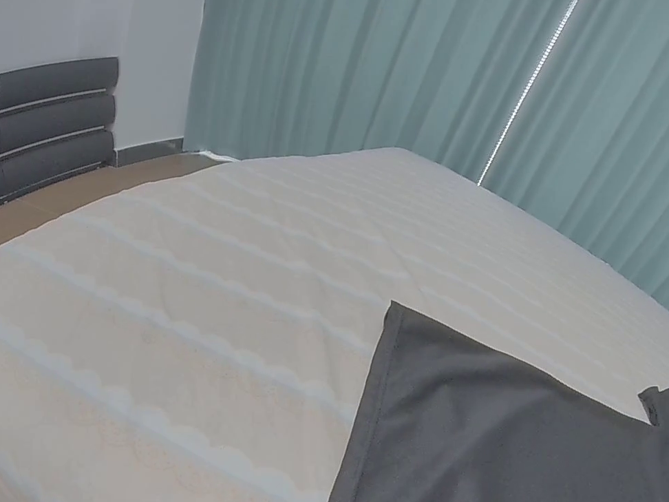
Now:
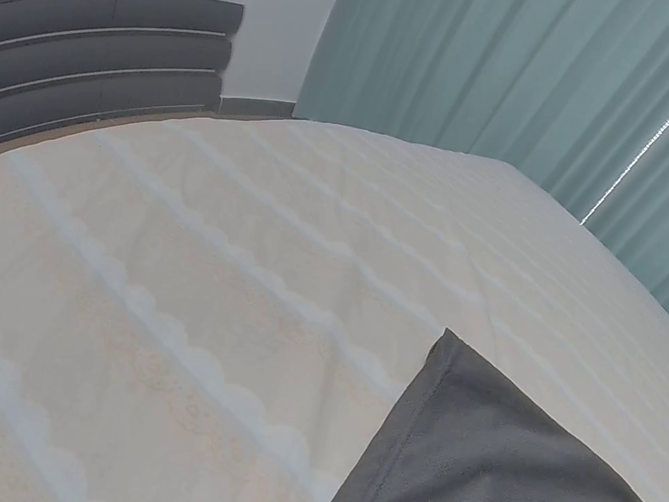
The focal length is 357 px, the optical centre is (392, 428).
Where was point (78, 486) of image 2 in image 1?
[202, 442]
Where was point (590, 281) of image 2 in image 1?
[495, 236]
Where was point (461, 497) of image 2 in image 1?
[432, 399]
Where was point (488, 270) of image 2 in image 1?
[408, 252]
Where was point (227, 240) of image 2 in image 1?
[222, 278]
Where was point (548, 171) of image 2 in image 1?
[438, 144]
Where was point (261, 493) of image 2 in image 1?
[314, 419]
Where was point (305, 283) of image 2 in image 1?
[287, 295]
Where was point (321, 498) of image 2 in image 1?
[349, 415]
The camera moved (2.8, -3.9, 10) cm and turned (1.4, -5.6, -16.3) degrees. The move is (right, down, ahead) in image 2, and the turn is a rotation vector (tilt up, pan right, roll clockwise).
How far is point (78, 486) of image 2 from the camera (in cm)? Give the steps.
In image 1: (202, 442)
Lens distortion: too large to triangulate
Depth by eye ≈ 11.0 cm
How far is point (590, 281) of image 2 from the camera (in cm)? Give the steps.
In image 1: (495, 236)
Lens distortion: too large to triangulate
Depth by eye ≈ 58.8 cm
